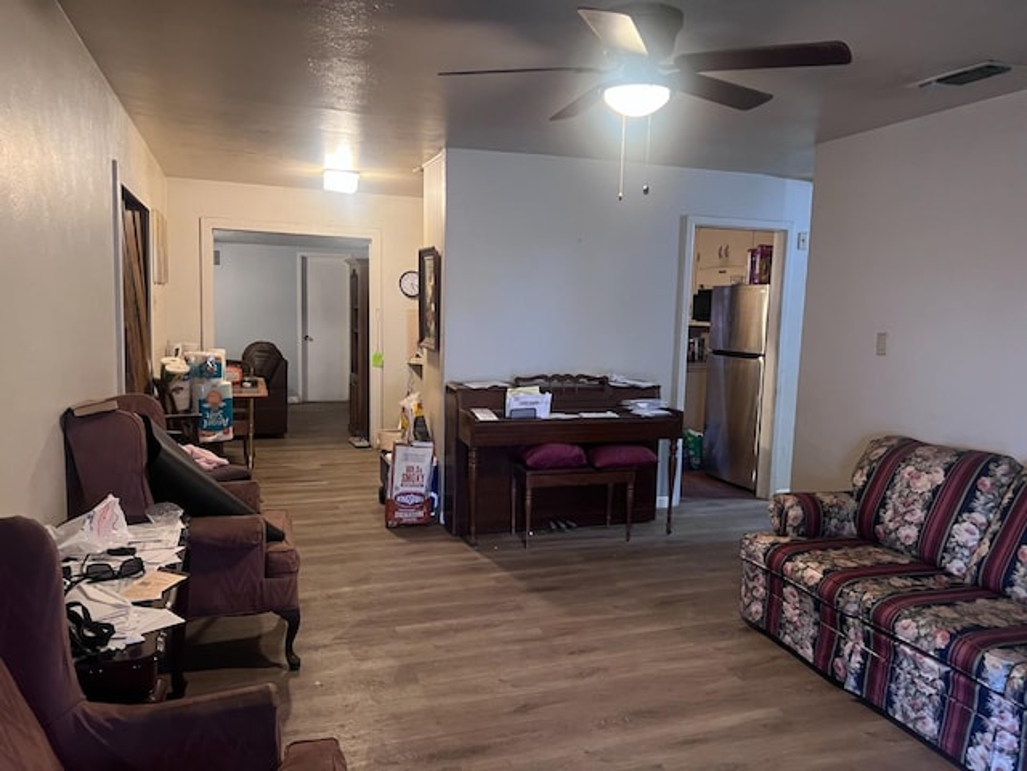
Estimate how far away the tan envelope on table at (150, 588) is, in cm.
185.6
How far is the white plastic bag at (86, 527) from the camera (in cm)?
213.5
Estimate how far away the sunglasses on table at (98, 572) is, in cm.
189.6
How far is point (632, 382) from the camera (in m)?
4.756
